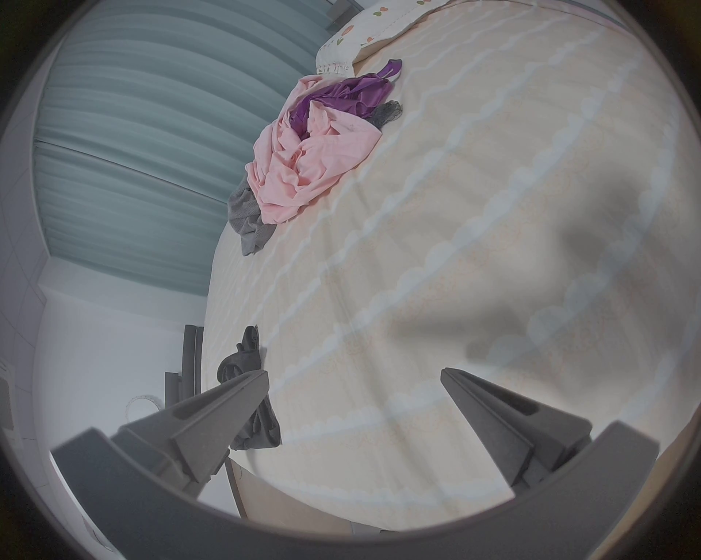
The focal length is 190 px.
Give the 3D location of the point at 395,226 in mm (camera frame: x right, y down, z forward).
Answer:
(40, -47, 161)

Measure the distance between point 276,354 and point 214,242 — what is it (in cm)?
200.4

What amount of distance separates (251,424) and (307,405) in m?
0.18

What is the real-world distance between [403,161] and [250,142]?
1.50m

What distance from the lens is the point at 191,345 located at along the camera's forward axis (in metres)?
1.90

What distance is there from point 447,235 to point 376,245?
65 millimetres

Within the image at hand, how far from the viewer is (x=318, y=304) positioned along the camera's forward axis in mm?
214

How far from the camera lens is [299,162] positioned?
254mm

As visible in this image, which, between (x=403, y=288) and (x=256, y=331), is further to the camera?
(x=256, y=331)

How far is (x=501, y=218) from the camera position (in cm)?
10.1

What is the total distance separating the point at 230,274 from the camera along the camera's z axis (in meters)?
0.64

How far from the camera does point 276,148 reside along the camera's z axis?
0.32 metres

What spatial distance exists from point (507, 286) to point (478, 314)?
25 mm

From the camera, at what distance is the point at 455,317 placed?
0.11 metres

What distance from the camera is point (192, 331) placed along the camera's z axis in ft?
6.54

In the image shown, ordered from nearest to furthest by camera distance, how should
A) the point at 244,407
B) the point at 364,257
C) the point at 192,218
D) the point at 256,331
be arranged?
the point at 244,407, the point at 364,257, the point at 256,331, the point at 192,218

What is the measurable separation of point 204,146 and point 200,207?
560 millimetres

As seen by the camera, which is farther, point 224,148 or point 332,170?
point 224,148

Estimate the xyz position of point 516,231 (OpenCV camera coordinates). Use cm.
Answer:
(10.3, -3.0, 9.3)

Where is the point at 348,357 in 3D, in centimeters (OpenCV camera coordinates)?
(-0.2, 7.0, 16.6)

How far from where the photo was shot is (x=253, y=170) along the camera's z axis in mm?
350

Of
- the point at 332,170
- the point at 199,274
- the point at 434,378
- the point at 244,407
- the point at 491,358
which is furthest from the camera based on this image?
the point at 199,274

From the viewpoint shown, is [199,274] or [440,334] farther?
[199,274]
